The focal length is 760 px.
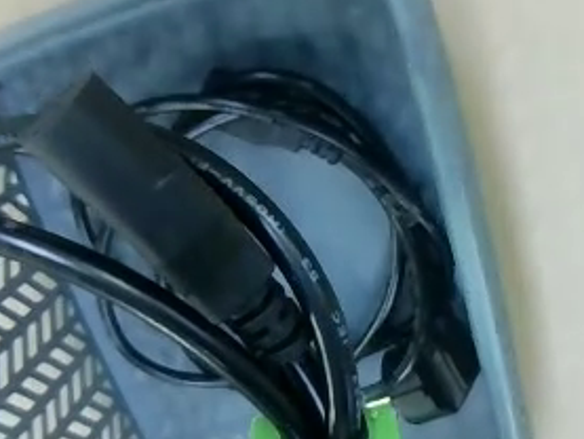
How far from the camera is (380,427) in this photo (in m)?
0.144

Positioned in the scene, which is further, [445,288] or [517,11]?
[445,288]

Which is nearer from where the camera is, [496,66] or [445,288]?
[496,66]

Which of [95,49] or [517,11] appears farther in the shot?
[95,49]

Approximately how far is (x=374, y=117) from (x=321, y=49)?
0.034 meters

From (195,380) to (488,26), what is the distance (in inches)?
8.38

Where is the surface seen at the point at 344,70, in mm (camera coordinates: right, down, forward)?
(20, -59, 299)

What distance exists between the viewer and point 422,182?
0.307 meters

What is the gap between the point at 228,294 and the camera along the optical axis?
0.416ft

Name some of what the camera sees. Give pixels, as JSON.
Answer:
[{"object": "coiled black cable", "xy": [123, 167]}]

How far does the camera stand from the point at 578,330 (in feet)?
1.050

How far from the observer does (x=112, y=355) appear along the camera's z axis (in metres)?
0.390

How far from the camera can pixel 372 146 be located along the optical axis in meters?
0.300

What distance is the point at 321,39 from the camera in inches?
11.64

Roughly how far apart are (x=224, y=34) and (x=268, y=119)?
0.041 metres

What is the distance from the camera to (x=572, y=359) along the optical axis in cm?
32.7

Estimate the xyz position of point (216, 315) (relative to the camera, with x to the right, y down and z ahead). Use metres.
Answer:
(-0.013, 0.016, 0.128)

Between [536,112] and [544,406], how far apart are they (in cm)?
14.2
